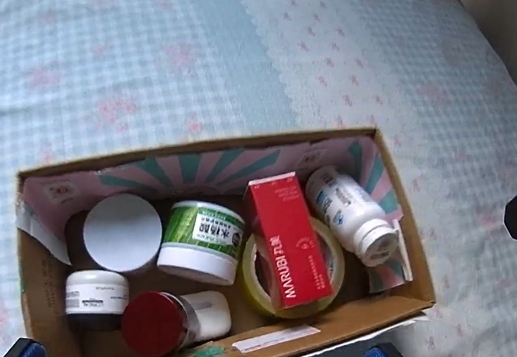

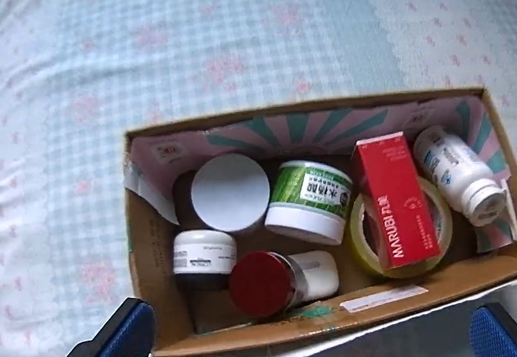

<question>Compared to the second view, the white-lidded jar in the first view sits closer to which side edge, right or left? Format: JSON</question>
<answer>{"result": "left"}</answer>
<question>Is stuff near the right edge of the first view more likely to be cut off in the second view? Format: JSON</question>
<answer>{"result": "yes"}</answer>
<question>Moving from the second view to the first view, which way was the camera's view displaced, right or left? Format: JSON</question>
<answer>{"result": "right"}</answer>
